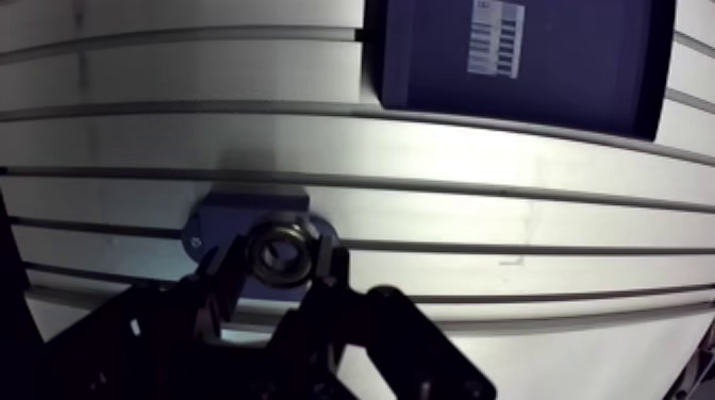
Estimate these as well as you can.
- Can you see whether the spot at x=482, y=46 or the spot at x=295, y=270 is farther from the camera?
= spot at x=482, y=46
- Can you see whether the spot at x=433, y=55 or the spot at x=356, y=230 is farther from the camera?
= spot at x=356, y=230
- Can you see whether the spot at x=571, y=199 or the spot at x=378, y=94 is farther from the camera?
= spot at x=571, y=199
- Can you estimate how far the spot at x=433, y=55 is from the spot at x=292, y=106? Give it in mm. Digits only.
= 98
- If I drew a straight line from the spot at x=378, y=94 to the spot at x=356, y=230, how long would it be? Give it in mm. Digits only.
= 100
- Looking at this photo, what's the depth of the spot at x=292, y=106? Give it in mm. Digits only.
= 264
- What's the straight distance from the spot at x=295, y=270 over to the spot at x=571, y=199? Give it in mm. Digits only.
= 238
